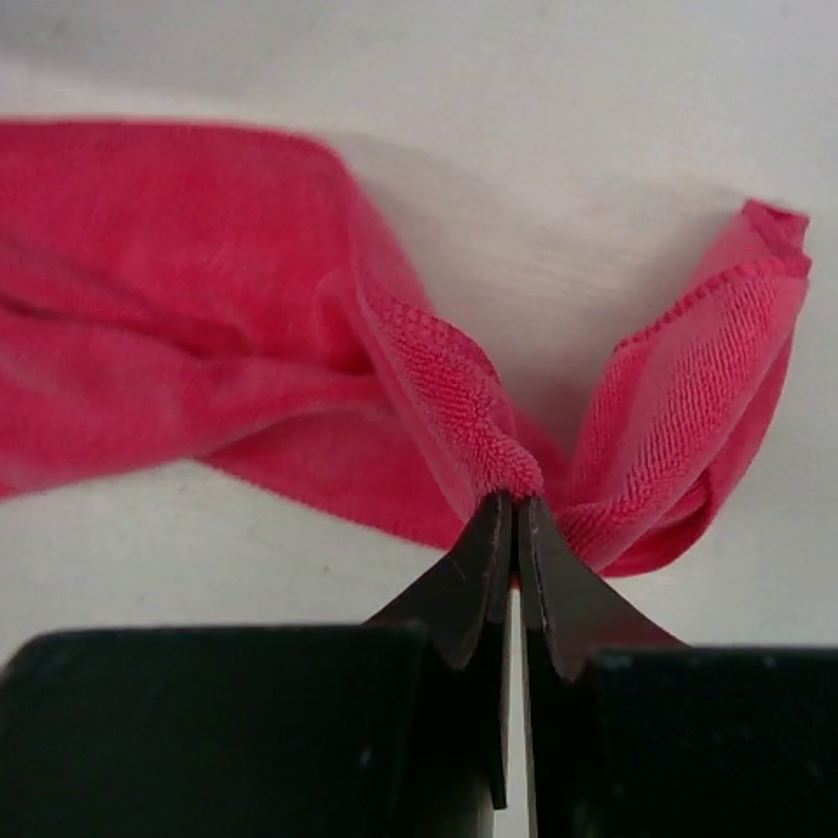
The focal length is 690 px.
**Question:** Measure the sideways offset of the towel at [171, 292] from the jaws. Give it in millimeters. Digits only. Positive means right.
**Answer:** -123

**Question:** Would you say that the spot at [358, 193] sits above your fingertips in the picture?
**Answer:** yes

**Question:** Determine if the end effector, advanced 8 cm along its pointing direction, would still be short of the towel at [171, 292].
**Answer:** yes

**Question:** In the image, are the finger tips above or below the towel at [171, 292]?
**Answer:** below

